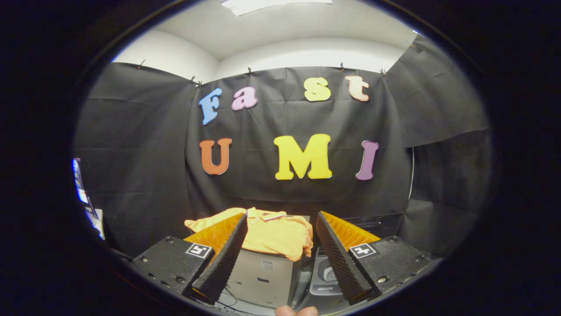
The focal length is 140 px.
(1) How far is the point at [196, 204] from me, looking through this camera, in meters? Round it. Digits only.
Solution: 1.03
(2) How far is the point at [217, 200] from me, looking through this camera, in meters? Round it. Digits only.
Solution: 1.02
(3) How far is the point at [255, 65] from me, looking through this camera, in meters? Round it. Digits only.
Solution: 1.10
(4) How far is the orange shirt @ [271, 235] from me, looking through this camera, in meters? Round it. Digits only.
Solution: 0.39
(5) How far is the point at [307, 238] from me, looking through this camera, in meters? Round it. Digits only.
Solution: 0.38
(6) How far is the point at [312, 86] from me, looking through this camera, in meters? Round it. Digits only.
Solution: 0.87
